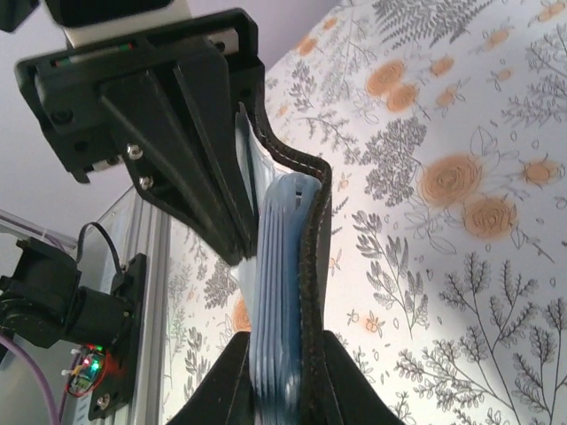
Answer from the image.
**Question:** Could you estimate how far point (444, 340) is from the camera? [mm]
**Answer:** ~214 mm

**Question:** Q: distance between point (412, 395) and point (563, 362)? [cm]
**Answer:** ~7.6 cm

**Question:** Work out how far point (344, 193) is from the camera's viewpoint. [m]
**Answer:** ~0.325 m

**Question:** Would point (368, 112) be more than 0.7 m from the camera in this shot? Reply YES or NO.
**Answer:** NO

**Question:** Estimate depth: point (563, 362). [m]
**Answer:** ~0.174 m

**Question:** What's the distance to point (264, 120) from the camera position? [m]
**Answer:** ~0.143 m

